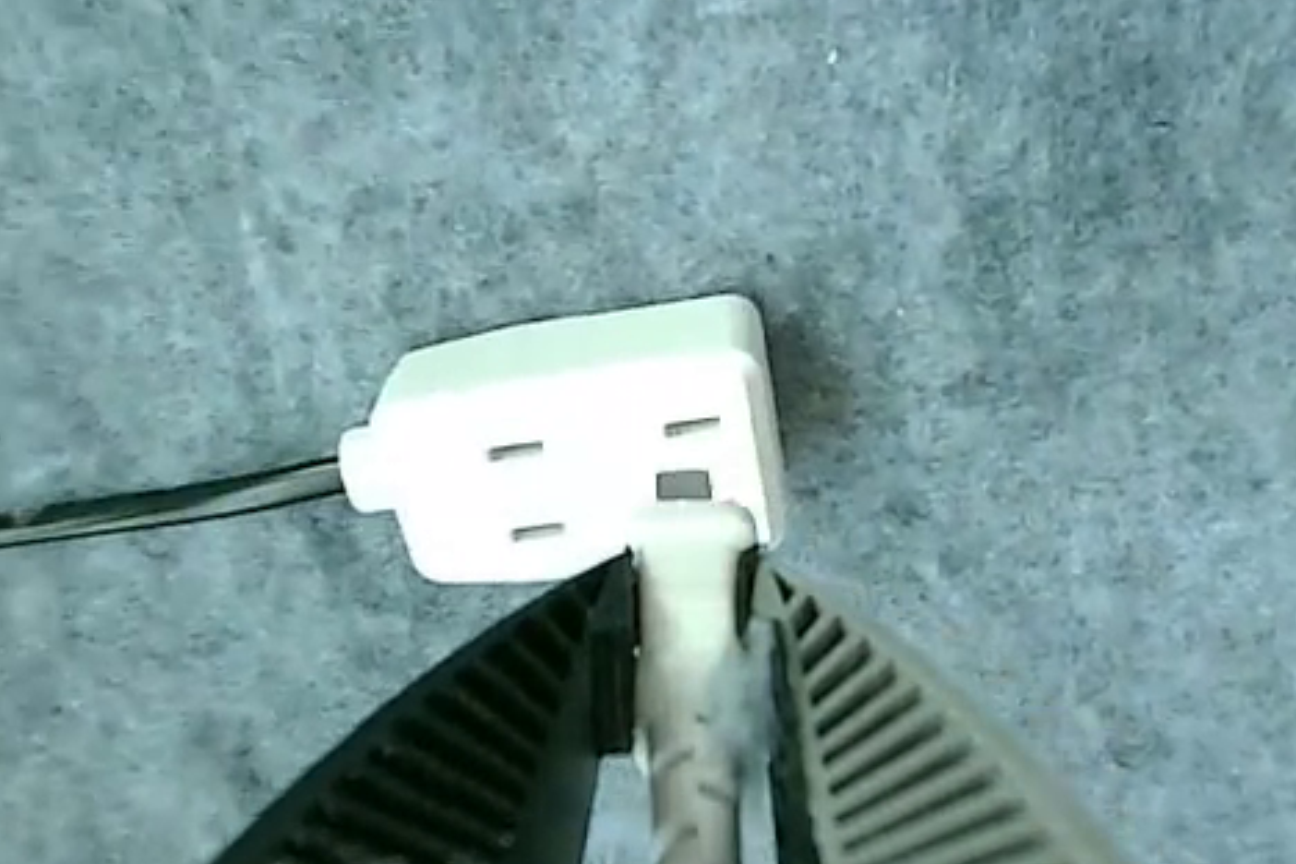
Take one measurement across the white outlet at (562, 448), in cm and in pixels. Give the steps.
Physical size ≈ 5.7 cm
Edges: (345, 482), (774, 415)
Apparent size = √((774 - 345)² + (482 - 415)²) = 434 px
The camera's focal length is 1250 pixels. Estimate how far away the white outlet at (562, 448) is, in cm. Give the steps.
Distance = focal length × physical size / apparent size = 1250 × 5.7 / 434 = 16.4 cm
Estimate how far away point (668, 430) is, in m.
0.15
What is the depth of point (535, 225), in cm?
15.8
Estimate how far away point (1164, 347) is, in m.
0.17
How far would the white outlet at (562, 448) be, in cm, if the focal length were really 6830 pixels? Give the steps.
Distance = focal length × physical size / apparent size = 6830 × 5.7 / 434 = 89.7 cm
